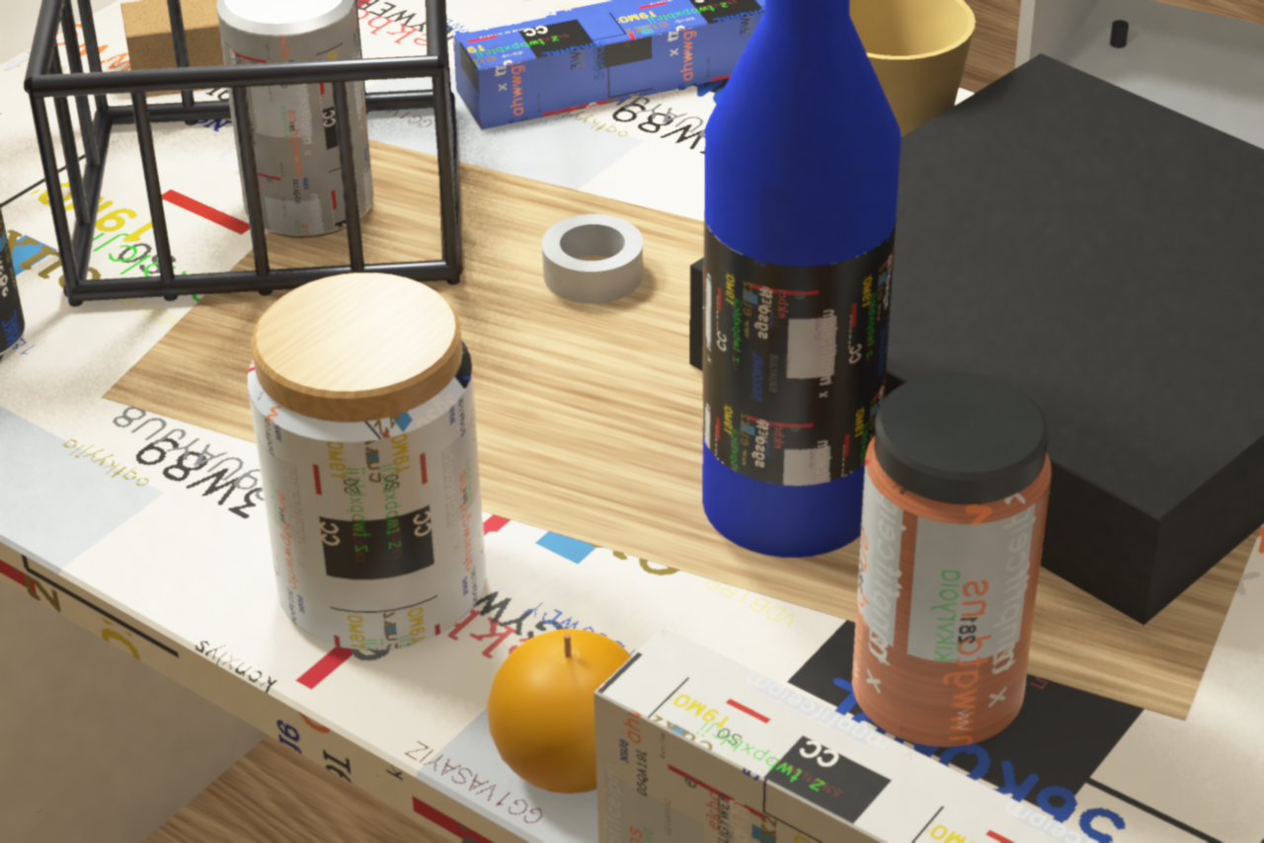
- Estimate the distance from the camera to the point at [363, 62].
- 43.5 inches
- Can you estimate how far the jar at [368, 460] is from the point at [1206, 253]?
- 16.2 inches
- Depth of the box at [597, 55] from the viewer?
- 51.0 inches
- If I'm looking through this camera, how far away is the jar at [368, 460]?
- 36.1 inches
